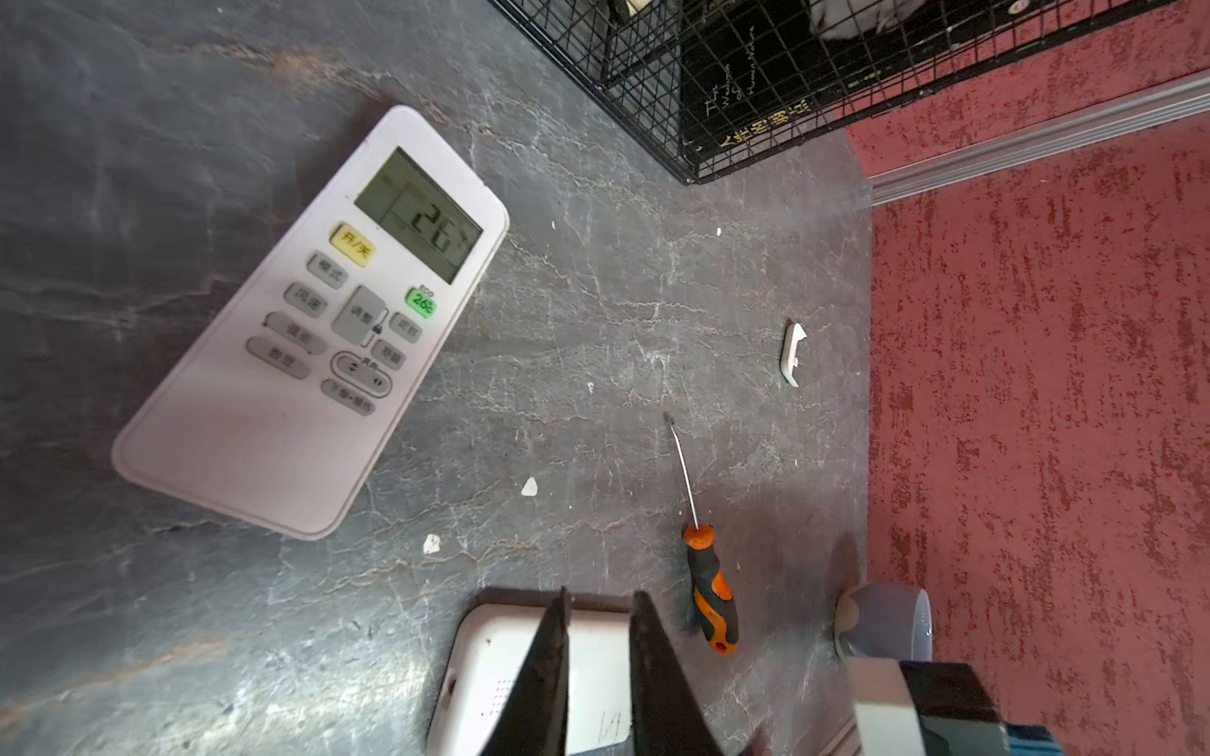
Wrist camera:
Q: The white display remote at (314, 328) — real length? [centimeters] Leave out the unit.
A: 12.9
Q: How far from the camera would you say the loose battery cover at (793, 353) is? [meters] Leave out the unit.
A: 0.418
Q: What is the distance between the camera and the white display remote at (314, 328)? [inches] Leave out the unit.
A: 5.0
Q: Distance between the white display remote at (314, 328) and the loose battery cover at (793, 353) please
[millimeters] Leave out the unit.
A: 401
